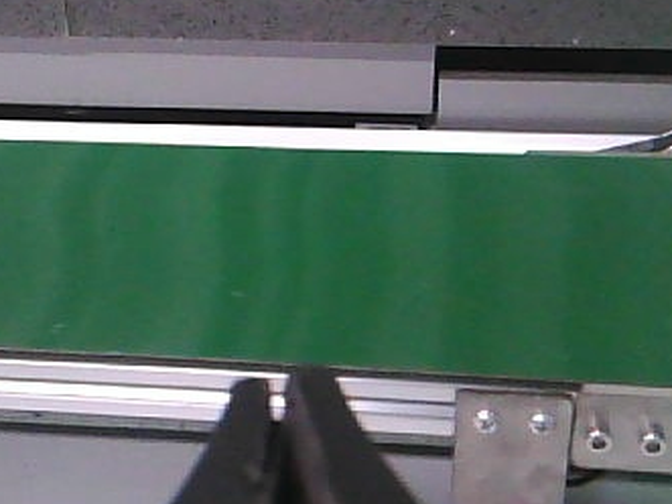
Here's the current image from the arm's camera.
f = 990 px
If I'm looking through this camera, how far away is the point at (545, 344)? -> The camera is 308 millimetres from the point at (545, 344).
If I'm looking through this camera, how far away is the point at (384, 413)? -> The camera is 305 millimetres from the point at (384, 413).
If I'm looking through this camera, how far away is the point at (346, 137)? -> The camera is 593 millimetres from the point at (346, 137).
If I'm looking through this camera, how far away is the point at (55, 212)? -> The camera is 382 millimetres from the point at (55, 212).
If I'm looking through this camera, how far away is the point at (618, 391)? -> The camera is 289 millimetres from the point at (618, 391).
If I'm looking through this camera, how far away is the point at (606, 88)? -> The camera is 583 millimetres from the point at (606, 88).
